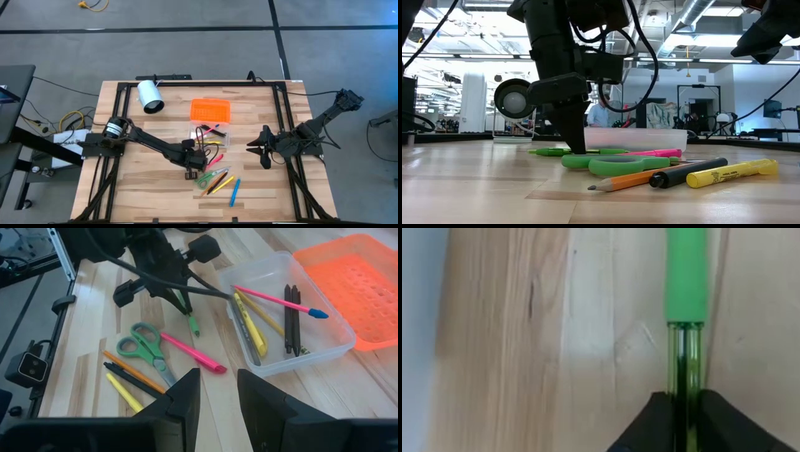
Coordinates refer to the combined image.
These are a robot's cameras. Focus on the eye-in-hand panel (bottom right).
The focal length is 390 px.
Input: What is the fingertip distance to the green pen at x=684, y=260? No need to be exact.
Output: I estimate 0.04 metres.
